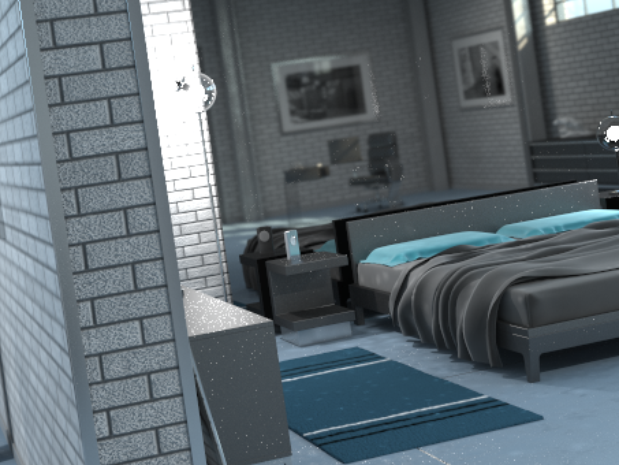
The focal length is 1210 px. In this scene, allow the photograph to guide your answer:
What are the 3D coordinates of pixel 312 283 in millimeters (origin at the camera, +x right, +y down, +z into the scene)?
(13, 322, 7751)

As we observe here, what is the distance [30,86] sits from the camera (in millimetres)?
3016

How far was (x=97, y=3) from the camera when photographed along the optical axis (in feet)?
10.0

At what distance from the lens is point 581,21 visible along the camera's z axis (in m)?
8.49

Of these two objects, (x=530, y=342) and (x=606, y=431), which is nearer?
(x=606, y=431)

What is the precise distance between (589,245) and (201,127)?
2.33 meters

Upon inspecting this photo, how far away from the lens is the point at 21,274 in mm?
4062

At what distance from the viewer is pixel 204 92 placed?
281 inches

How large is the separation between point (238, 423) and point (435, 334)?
92.1 inches

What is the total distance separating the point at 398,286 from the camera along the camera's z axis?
7.06 metres

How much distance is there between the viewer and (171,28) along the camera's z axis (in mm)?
7675

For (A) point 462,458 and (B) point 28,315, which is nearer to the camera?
(B) point 28,315

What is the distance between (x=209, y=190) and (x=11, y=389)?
2.33 m

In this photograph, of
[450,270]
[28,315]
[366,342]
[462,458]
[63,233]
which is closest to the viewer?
[63,233]

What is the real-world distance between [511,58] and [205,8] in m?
2.17

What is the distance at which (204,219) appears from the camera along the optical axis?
7814 millimetres

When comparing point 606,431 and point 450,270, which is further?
point 450,270

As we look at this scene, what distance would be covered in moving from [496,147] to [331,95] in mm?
1238

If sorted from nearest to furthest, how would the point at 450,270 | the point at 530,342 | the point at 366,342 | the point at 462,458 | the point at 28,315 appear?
the point at 28,315 < the point at 462,458 < the point at 530,342 < the point at 450,270 < the point at 366,342

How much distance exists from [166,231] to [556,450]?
2.24m

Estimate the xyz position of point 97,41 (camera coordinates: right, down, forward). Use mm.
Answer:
(-543, -489, 3057)

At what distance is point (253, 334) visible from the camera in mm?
4363

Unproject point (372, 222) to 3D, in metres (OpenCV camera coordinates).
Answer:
(0.40, -0.07, 7.88)
